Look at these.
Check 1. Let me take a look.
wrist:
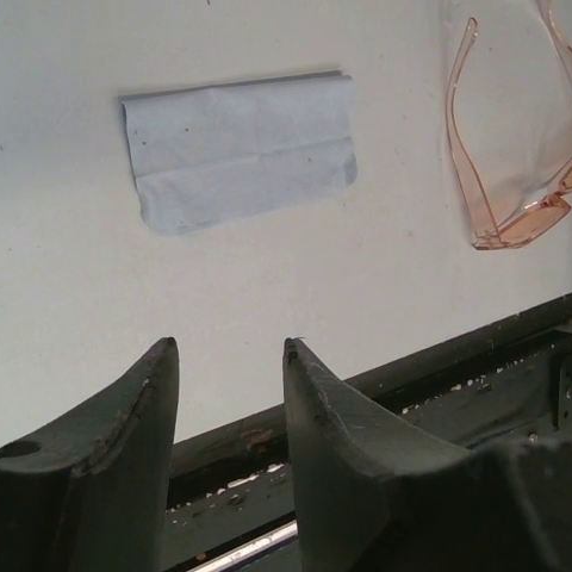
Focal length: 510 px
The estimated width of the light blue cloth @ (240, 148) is 2.8 in.
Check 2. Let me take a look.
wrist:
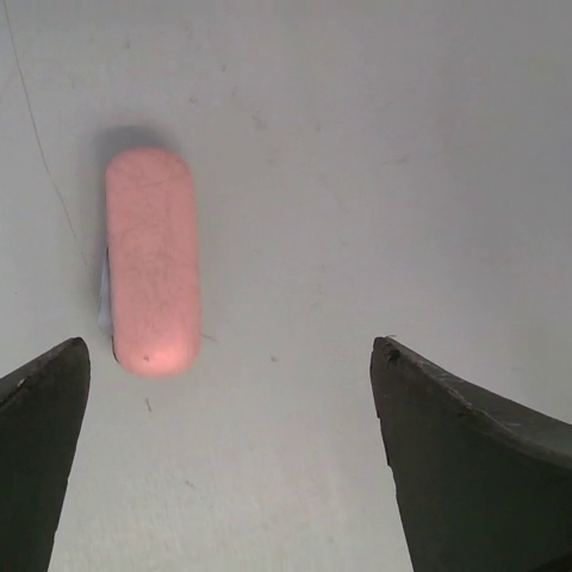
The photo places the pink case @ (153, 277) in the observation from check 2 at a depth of 13.8 in.
